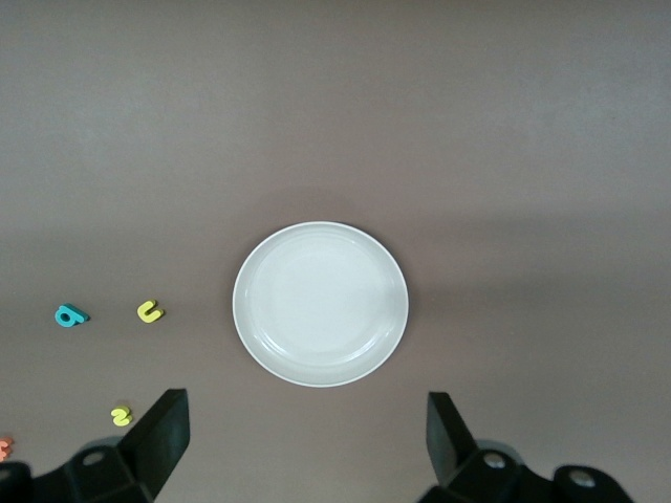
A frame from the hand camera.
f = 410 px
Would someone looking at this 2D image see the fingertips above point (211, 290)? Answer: No.
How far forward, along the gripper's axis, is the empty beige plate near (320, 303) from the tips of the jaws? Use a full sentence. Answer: The approach depth from the fingertips to the empty beige plate near (320, 303) is about 31.3 cm.
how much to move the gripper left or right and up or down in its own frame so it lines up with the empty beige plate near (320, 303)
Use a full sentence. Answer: The alignment correction needed for the empty beige plate near (320, 303) in gripper coordinates is 0.7 cm to the left and 3.6 cm down.
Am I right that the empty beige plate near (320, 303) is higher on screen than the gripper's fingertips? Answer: Yes.
